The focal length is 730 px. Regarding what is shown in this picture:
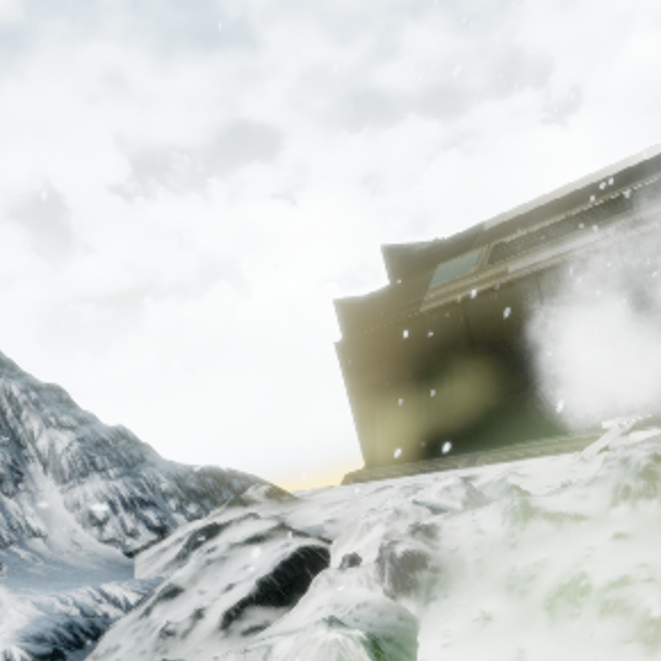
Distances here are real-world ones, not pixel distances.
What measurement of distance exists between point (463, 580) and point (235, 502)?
7.30 metres

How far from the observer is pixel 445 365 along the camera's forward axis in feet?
43.9

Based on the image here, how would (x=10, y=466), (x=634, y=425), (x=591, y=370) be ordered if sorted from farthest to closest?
(x=10, y=466)
(x=591, y=370)
(x=634, y=425)

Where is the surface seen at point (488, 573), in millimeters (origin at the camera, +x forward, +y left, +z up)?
(6590, -1527, -2338)

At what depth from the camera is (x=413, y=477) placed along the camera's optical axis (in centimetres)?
1299

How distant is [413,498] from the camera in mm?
9146

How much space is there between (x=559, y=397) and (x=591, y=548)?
575cm

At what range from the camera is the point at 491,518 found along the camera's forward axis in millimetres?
7310

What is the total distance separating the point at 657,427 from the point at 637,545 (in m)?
3.98

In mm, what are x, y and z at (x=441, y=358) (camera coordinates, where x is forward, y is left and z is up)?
(13449, -2085, -591)

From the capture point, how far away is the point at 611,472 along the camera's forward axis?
6.86 metres

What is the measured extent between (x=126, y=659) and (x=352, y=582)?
3067 millimetres

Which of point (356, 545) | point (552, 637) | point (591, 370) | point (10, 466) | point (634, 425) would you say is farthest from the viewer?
point (10, 466)

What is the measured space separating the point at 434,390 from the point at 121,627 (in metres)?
6.90

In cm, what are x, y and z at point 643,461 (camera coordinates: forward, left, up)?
(655, -300, -125)

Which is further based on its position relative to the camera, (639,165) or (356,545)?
(639,165)

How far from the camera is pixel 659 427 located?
962 centimetres

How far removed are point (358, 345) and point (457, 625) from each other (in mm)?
9250

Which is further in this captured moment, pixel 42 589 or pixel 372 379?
pixel 372 379

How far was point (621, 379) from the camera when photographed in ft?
35.1

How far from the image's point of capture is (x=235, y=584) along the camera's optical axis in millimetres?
8490

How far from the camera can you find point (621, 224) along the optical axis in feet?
36.6

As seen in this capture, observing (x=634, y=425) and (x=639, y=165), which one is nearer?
(x=634, y=425)
